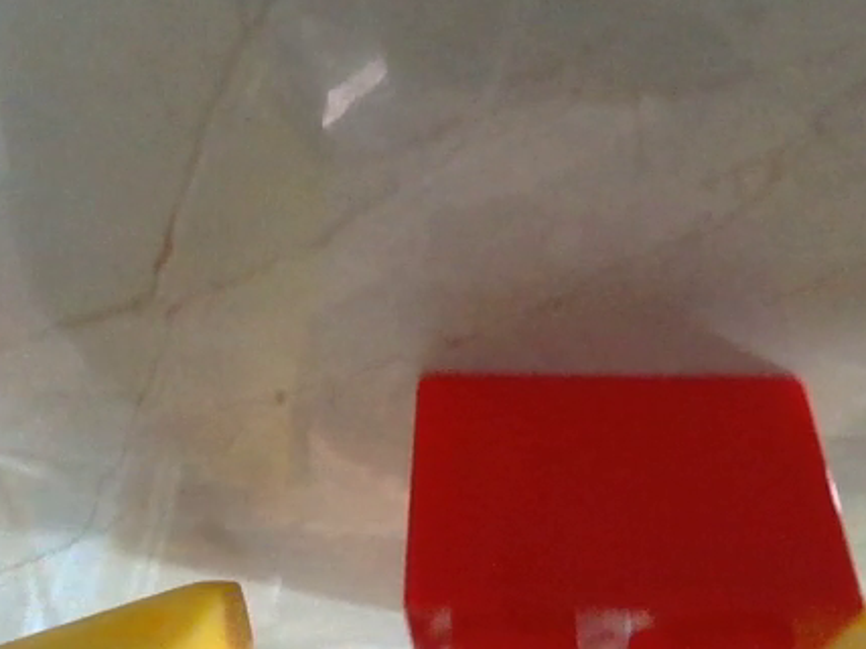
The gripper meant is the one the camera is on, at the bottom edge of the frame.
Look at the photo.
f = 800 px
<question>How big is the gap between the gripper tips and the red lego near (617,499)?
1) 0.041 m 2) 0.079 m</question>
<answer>1) 0.041 m</answer>
